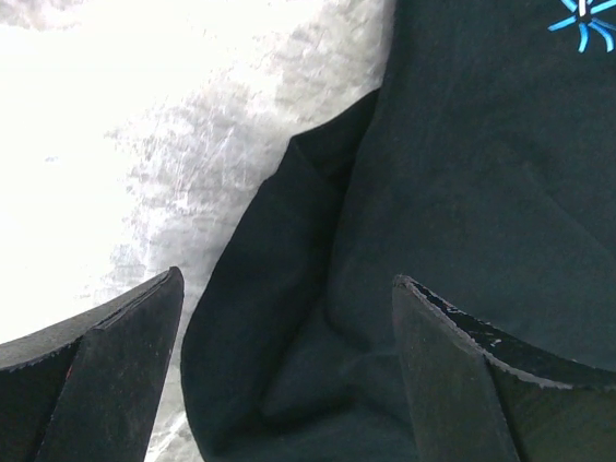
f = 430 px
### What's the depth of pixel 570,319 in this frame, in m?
0.298

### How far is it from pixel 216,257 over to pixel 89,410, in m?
0.131

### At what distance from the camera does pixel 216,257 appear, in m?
0.216

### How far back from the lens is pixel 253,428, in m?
0.234

